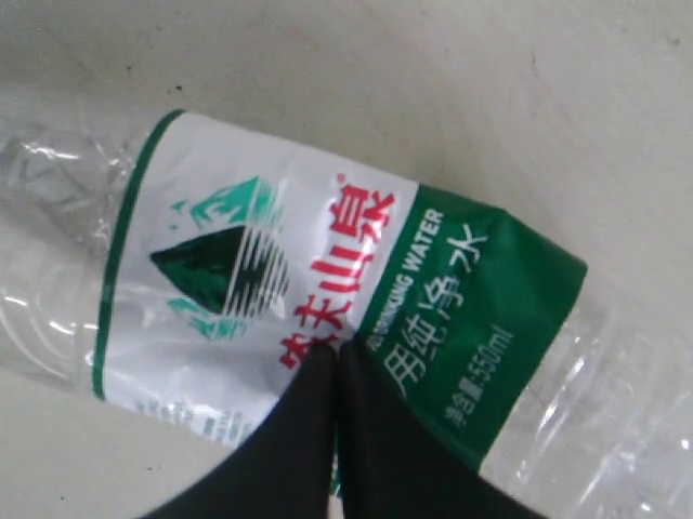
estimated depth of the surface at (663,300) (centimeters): 12.4
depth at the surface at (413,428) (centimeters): 8.1
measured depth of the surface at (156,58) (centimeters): 12.6
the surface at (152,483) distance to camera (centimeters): 16.4
